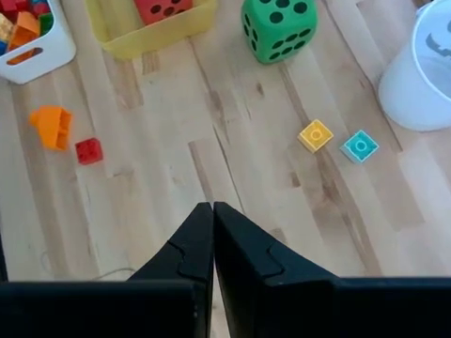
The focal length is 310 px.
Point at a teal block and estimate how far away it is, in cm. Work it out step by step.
Pixel: (360, 146)
Opposite edges: (349, 157), (370, 137)
Apparent size = sqrt((370 - 349)**2 + (157 - 137)**2) = 29 px
Real size ~ 3.9 cm
Depth = focal length * real size / apparent size = 310 * 3.9 / 29 = 41.7 cm
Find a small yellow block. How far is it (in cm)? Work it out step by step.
Pixel: (316, 134)
Opposite edges: (305, 146), (324, 127)
Apparent size = sqrt((324 - 305)**2 + (146 - 127)**2) = 27 px
Real size ~ 3.8 cm
Depth = focal length * real size / apparent size = 310 * 3.8 / 27 = 43.6 cm
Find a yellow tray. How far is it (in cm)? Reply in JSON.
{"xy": [128, 38], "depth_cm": 43.3}
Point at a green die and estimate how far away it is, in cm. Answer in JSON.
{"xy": [278, 20], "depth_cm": 39.1}
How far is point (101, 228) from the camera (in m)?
0.449
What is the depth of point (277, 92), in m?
0.450
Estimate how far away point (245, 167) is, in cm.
43.7
